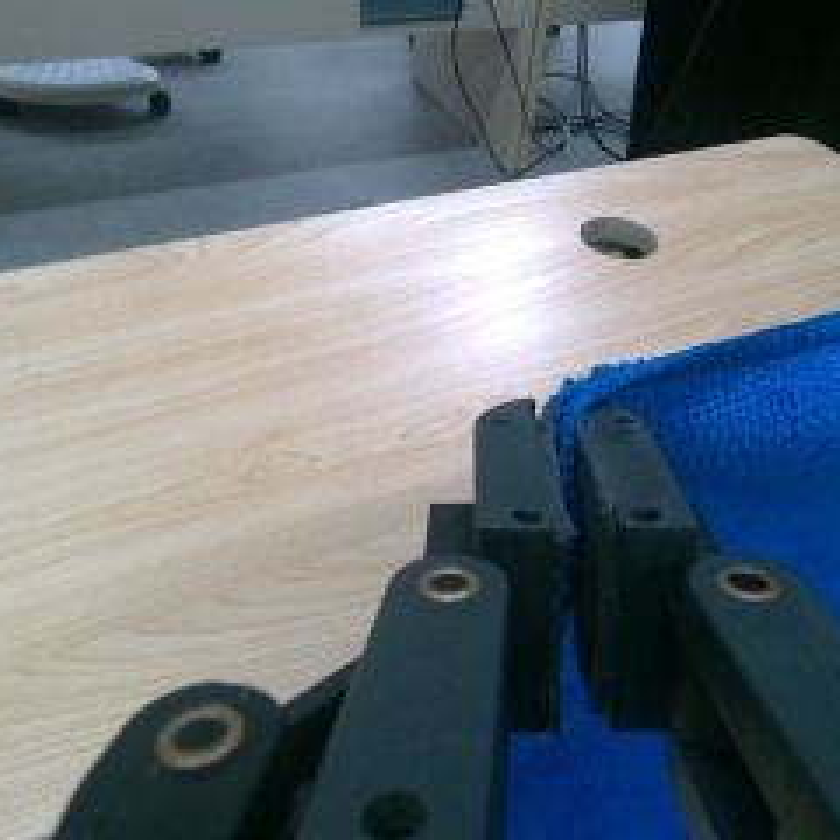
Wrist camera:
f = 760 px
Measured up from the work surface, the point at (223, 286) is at 0 mm.
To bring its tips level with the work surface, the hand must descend 163 mm.
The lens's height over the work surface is 247 mm.
